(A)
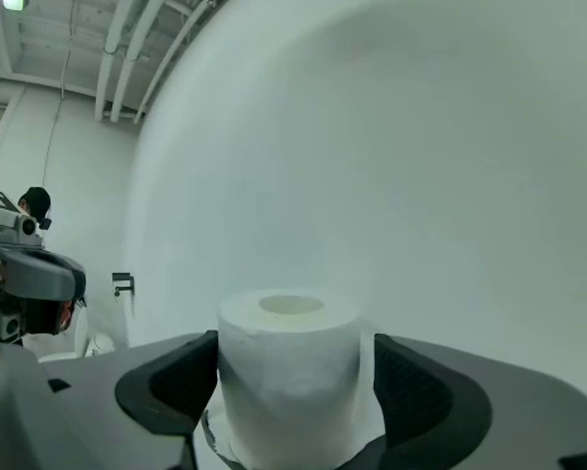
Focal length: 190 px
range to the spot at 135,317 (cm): 71.4
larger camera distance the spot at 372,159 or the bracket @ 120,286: bracket @ 120,286
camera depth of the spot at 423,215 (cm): 12.9
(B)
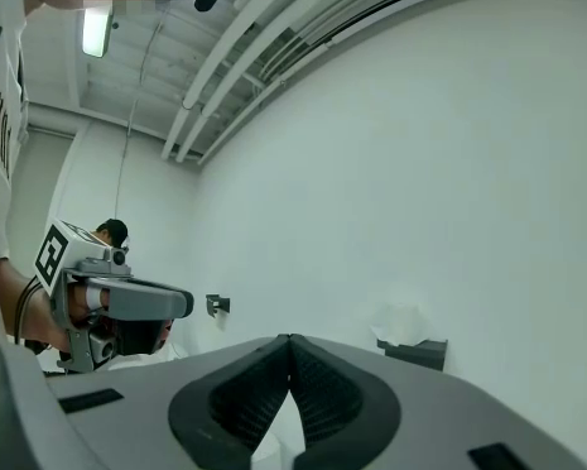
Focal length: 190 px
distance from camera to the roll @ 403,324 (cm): 45.7
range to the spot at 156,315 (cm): 13.6
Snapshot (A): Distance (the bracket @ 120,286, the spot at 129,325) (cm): 39.7
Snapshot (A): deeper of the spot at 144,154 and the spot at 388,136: spot at 144,154
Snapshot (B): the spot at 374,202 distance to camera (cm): 61.4
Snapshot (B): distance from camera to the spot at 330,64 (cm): 91.0
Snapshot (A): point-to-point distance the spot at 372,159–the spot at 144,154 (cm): 136.4
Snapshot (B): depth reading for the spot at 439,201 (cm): 46.8
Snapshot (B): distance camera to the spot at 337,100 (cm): 81.8
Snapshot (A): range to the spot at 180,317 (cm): 35.5
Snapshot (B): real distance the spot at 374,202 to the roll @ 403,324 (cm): 38.8
